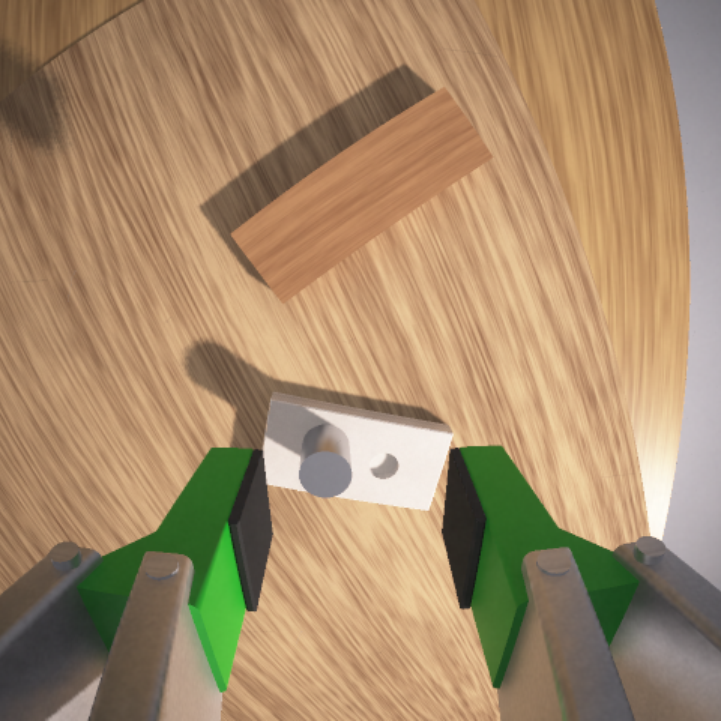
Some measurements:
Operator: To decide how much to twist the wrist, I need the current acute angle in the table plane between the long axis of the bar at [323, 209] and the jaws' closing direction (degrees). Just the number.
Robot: 35
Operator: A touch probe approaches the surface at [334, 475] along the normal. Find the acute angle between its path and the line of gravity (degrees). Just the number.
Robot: 0
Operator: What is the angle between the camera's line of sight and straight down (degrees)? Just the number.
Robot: 16
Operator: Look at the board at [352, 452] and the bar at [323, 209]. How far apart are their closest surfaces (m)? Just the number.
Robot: 0.03
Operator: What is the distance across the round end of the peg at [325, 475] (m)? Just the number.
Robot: 0.02
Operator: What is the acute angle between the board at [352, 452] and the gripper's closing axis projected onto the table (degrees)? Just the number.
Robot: 13
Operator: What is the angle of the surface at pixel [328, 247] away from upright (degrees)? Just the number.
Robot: 90
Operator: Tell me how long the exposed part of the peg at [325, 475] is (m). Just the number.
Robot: 0.02
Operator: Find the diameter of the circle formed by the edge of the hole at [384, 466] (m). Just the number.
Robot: 0.01
